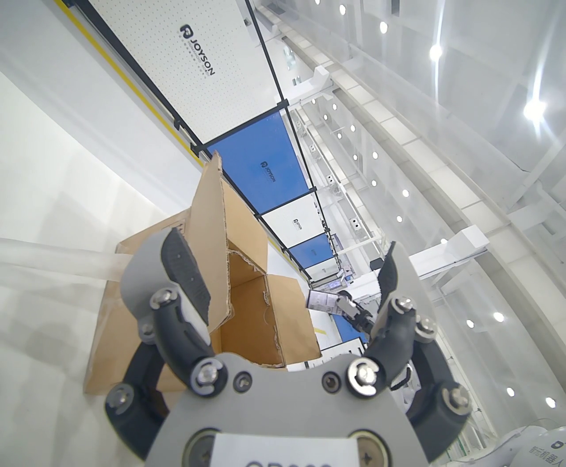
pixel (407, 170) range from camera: 5.84m
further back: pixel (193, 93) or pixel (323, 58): pixel (323, 58)
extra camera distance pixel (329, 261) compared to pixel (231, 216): 4.54m
